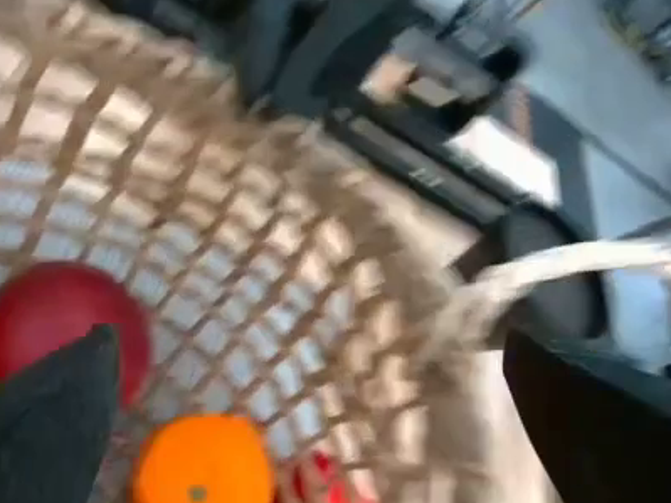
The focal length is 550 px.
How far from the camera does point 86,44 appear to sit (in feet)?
0.576

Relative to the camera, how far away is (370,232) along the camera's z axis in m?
0.218

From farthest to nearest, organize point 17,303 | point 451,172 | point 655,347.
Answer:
1. point 655,347
2. point 451,172
3. point 17,303

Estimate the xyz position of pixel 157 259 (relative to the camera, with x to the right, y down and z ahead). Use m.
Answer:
(-0.097, 0.005, 0.286)

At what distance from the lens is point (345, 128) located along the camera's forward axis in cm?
50.0

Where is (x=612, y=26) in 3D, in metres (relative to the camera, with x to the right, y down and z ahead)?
(1.925, -1.578, 4.020)

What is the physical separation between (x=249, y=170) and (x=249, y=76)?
0.169 feet

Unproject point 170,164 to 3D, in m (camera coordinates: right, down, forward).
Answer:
(-0.075, -0.040, 0.238)

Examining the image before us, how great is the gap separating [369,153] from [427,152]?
0.248 ft

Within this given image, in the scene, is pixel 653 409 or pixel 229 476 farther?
pixel 229 476

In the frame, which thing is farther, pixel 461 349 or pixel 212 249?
pixel 212 249

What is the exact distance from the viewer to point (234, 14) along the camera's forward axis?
0.720ft

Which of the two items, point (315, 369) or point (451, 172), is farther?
point (451, 172)

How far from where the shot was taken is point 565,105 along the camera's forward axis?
2.973 metres

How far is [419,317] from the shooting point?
8.02 inches

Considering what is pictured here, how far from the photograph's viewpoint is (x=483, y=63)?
0.798ft

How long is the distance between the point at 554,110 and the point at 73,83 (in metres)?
3.058

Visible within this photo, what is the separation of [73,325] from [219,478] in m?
0.098

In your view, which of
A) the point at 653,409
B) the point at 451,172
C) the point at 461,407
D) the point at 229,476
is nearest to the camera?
the point at 653,409

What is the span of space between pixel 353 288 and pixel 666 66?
4737 millimetres

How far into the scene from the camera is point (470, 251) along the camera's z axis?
47.1 centimetres

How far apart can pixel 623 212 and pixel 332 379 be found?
296.8cm

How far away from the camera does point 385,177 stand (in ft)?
1.717
